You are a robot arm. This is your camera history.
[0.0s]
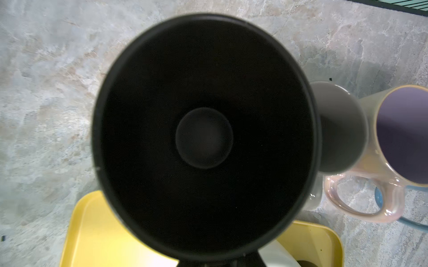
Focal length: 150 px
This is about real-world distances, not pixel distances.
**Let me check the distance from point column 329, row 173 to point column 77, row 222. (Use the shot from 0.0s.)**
approx. 0.308 m

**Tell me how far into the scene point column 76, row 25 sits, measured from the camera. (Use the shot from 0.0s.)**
approx. 0.246 m

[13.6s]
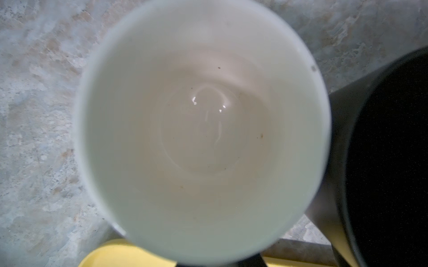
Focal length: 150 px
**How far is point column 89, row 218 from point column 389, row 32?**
approx. 0.351 m

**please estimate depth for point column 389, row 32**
approx. 0.160 m

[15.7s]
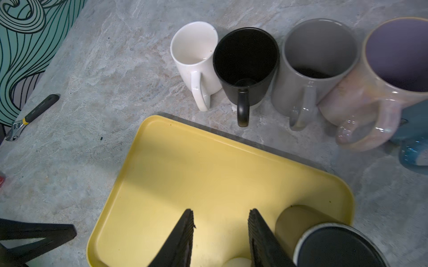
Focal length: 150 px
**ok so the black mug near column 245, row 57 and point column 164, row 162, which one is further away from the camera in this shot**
point column 164, row 162

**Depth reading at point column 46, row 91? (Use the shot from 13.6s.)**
approx. 0.144 m

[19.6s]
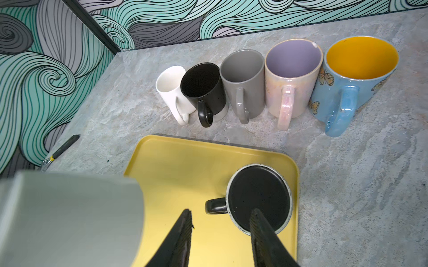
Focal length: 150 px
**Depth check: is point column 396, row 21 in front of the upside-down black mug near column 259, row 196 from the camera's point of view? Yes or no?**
no

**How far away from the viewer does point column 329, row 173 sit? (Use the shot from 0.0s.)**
approx. 0.127 m

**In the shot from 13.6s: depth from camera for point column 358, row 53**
approx. 0.158 m

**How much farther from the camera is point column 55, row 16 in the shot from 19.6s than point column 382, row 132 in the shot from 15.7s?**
0.383 m

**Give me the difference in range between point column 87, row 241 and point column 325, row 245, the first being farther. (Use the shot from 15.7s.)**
approx. 0.140 m

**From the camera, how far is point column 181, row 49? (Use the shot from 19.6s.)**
approx. 0.559 m

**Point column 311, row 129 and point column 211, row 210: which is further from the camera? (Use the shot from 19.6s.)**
point column 311, row 129

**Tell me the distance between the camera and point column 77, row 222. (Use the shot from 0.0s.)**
approx. 0.204 m

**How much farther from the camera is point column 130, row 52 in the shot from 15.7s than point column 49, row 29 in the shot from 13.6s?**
0.236 m

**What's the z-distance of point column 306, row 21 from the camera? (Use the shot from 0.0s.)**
approx. 0.275 m

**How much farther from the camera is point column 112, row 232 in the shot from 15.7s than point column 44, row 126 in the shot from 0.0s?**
0.048 m

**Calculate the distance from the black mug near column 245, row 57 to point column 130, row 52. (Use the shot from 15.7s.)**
approx. 0.312 m

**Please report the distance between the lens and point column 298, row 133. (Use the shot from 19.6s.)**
approx. 0.303 m

